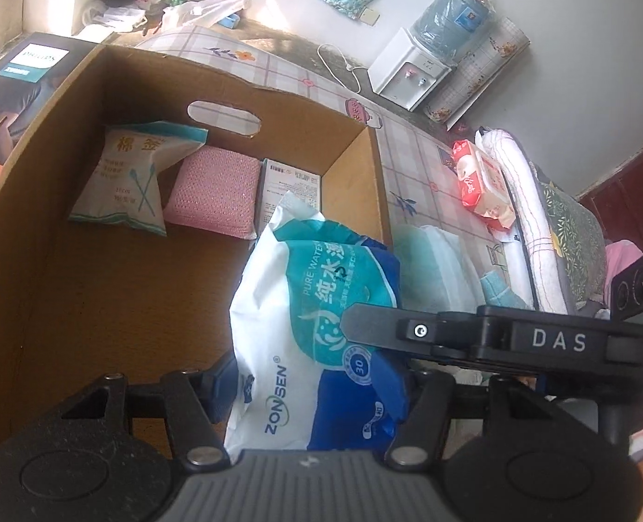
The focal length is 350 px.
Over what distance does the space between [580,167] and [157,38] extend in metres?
3.03

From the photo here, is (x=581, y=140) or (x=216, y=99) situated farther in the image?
(x=581, y=140)

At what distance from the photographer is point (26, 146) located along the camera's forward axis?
153 millimetres

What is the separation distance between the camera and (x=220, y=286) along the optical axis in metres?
0.30

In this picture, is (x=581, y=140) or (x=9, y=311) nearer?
(x=9, y=311)

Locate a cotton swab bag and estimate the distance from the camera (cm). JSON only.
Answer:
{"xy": [133, 181], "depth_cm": 26.2}

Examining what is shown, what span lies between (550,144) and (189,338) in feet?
9.01

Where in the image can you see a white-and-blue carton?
[286,190]

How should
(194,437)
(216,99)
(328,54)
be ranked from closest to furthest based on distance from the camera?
(194,437) < (216,99) < (328,54)

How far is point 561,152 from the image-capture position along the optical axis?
7.005ft

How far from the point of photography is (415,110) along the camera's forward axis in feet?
5.91

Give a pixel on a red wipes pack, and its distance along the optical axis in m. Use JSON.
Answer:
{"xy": [481, 181], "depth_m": 0.566}

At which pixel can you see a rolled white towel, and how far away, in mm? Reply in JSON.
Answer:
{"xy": [532, 218], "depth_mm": 580}

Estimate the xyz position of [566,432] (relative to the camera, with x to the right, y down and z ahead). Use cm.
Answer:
(5.7, 3.8, 5.7)

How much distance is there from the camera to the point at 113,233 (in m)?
0.27

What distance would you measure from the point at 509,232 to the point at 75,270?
687 millimetres

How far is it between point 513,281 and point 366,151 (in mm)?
420

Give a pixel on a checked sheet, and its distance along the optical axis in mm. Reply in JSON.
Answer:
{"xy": [425, 176], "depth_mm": 573}

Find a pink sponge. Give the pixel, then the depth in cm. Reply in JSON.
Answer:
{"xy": [212, 199], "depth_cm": 30.6}

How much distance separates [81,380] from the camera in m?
0.21

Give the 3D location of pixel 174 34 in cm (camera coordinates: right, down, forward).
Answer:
(-24.8, -39.7, 46.9)

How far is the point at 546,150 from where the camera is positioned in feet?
7.02

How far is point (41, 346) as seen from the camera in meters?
0.20
